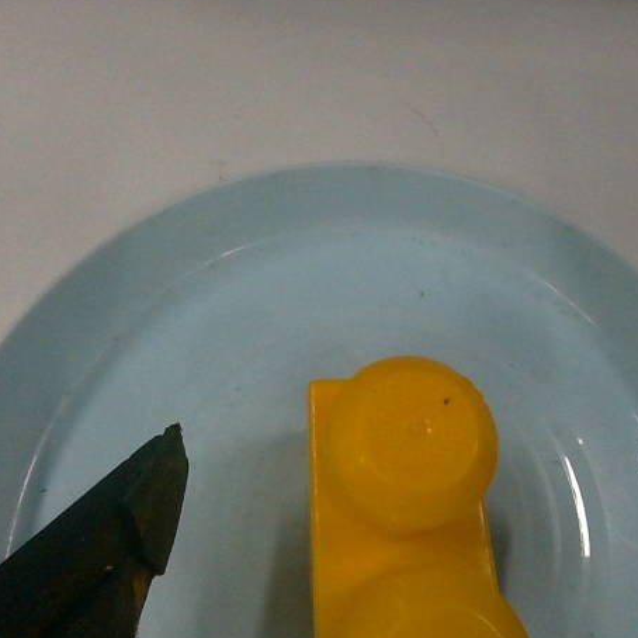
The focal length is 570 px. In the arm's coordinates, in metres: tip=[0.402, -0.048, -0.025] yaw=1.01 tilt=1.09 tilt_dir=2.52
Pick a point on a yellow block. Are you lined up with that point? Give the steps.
Yellow block: pixel (404, 540)
Going straight down, the gripper lands at: (413, 459)
Error right in the image ≈ -0.003 m
Error up in the image ≈ -0.015 m
Image right, in the arm's axes = (cos(yaw), sin(yaw)) = (cos(1.01), sin(1.01)) = (0.532, 0.847)
Image up, in the arm's axes = (-sin(yaw), cos(yaw)) = (-0.847, 0.532)
Move = error right × image right + error up × image up = -0.003 × (0.532, 0.847) + (-0.015) × (-0.847, 0.532) = (0.011, -0.011) m
New position = tip + move = (0.402, -0.048) + (0.011, -0.011) = (0.413, -0.059) m
Length of the move = √(0.011² + (-0.011)²) = 0.016 m
Lined up (within 0.02 m)? 0.016 < 0.02, so yes
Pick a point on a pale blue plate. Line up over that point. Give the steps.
Pale blue plate: pixel (326, 259)
Going straight down, the gripper lands at: (413, 459)
Error right in the image ≈ -0.016 m
Error up in the image ≈ 0.067 m
Image right, in the arm's axes = (cos(yaw), sin(yaw)) = (cos(1.01), sin(1.01)) = (0.532, 0.847)
Image up, in the arm's axes = (-sin(yaw), cos(yaw)) = (-0.847, 0.532)
Move = error right × image right + error up × image up = -0.016 × (0.532, 0.847) + 0.067 × (-0.847, 0.532) = (-0.065, 0.022) m
New position = tip + move = (0.402, -0.048) + (-0.065, 0.022) = (0.337, -0.026) m
Length of the move = √((-0.065)² + 0.022²) = 0.069 m
Lined up before the move (within 0.02 m)? 0.069 ≥ 0.02, so no
